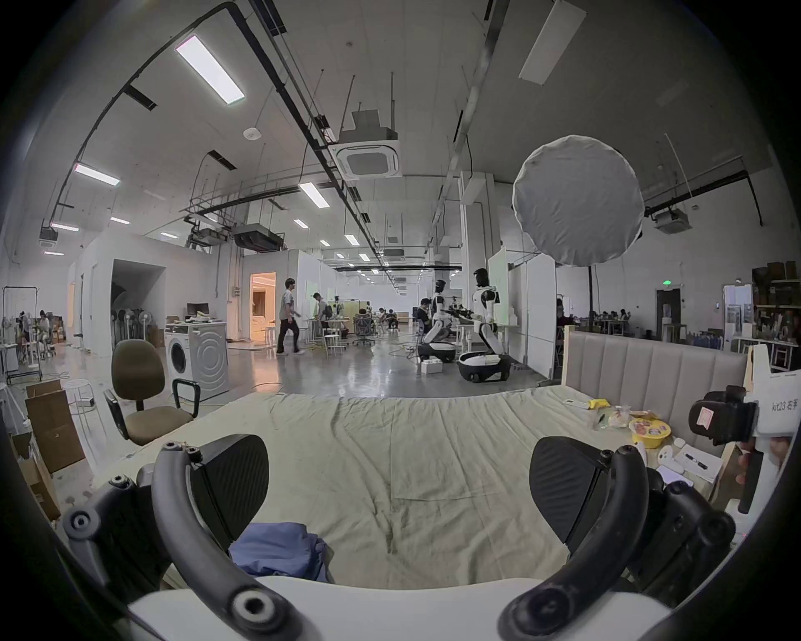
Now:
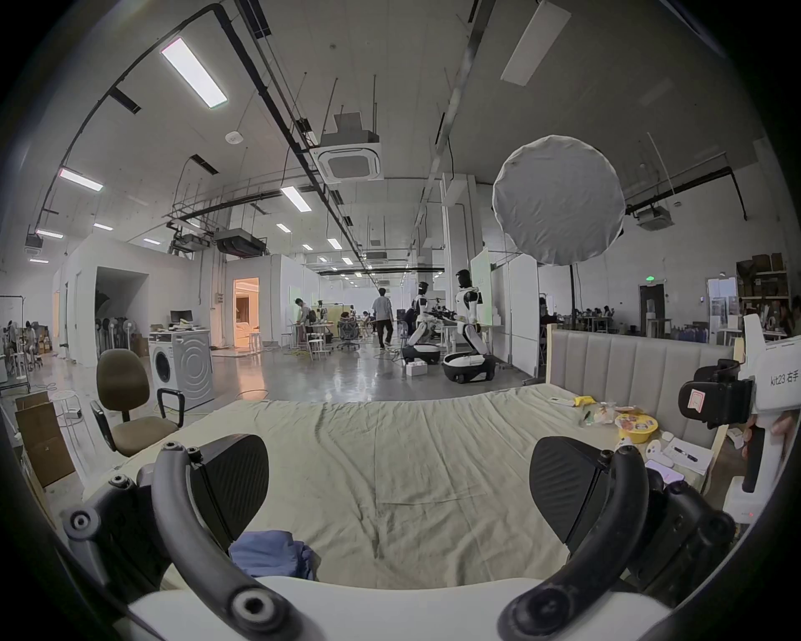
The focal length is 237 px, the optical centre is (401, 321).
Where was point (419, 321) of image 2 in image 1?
[436, 319]
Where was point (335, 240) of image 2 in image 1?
[352, 236]
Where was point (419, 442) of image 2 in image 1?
[434, 439]
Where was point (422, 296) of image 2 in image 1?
[439, 294]
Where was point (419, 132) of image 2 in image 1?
[437, 130]
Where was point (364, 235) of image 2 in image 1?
[381, 232]
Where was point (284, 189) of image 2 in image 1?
[302, 185]
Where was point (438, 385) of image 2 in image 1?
[453, 383]
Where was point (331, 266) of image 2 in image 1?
[348, 262]
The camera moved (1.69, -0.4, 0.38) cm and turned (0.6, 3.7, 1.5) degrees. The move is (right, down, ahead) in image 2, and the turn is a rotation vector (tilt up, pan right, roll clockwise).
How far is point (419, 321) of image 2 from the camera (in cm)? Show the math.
Match in image 1: (436, 319)
Lens distortion: small
Corrected for the turn = (436, 319) rotated by (-0.6, -3.7, -1.5) degrees = (420, 321)
Parallax in x = 420 - 419 = 1 px, too small to triangulate
Estimated depth ≈ 443.8 cm
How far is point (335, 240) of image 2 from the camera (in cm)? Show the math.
Match in image 1: (352, 236)
Lens distortion: small
Corrected for the turn = (352, 236) rotated by (-0.6, -3.7, -1.5) degrees = (334, 239)
Parallax in x = 334 - 335 = -1 px, too small to triangulate
Estimated depth ≈ 738.2 cm
